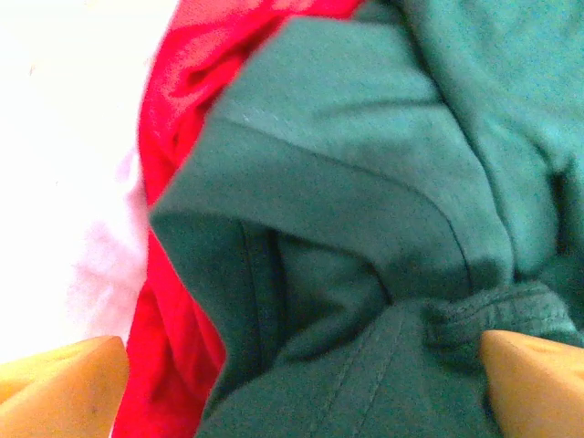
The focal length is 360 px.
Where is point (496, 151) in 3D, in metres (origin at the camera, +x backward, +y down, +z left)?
(-0.152, -0.030, -0.087)

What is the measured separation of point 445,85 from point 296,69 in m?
0.067

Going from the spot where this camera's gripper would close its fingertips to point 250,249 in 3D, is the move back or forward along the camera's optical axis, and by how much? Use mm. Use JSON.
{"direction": "forward", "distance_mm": 50}

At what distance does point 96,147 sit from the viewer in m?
0.203

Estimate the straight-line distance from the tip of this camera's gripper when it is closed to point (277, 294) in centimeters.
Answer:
5.1

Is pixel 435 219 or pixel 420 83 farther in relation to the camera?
pixel 420 83

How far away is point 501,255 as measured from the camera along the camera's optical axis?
0.437 ft

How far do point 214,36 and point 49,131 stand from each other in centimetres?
10.9

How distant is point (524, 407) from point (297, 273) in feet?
0.264

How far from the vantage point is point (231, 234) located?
0.143 meters

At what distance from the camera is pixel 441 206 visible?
0.432 feet

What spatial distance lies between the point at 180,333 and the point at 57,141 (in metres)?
0.130

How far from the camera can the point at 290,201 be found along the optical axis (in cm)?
13.5

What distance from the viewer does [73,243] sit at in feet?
0.627

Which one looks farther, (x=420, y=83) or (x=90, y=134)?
(x=90, y=134)

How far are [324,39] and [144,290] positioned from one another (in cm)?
15.3

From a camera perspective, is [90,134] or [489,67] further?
[90,134]

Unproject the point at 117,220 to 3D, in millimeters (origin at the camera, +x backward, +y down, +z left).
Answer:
(-198, 0, 99)

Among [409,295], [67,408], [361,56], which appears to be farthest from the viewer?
[361,56]

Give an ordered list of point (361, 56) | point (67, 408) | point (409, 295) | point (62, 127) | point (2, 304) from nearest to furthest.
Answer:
point (67, 408) → point (409, 295) → point (361, 56) → point (2, 304) → point (62, 127)

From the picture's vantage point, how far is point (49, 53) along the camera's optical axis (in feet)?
0.681

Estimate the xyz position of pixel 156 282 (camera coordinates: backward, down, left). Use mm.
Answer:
(-175, 31, 69)

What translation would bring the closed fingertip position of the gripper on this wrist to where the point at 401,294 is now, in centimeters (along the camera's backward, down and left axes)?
(-3.7, -0.7, -3.7)

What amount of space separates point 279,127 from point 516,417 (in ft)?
0.376

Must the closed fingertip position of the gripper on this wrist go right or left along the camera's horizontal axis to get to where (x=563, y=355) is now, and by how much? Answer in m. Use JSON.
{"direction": "right", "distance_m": 0.055}

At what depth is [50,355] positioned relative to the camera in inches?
3.13

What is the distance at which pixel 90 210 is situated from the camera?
0.196 metres
